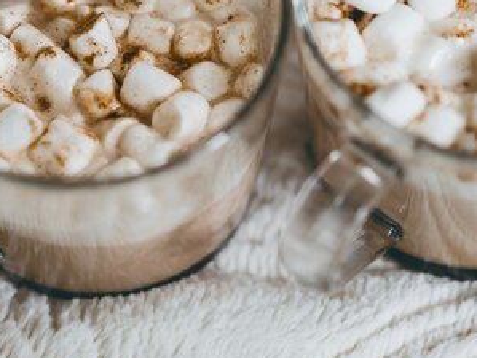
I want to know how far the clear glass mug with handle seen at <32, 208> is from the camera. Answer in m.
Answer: Roughly 0.373 meters from the viewpoint.
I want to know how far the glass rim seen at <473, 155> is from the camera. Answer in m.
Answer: Roughly 0.360 meters from the viewpoint.
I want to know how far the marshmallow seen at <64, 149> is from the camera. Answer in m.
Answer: Roughly 0.385 meters from the viewpoint.
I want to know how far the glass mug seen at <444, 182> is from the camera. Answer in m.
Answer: Roughly 0.374 meters from the viewpoint.
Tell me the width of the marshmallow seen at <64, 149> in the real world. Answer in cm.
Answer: 1.5 centimeters, roughly.
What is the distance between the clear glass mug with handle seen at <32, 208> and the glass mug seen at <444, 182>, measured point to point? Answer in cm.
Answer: Close to 8.9 centimeters.
